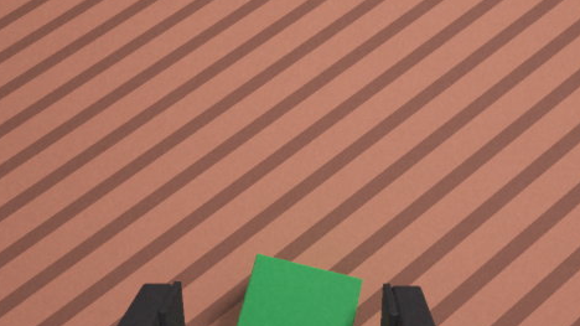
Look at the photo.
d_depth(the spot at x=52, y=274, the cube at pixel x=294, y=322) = 53 millimetres
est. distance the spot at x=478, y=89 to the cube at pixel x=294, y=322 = 139 millimetres
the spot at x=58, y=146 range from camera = 228 millimetres
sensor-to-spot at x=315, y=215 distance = 205 millimetres
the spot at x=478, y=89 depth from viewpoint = 217 millimetres
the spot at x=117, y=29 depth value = 247 millimetres
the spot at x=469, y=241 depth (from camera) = 195 millimetres
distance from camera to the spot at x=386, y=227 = 201 millimetres
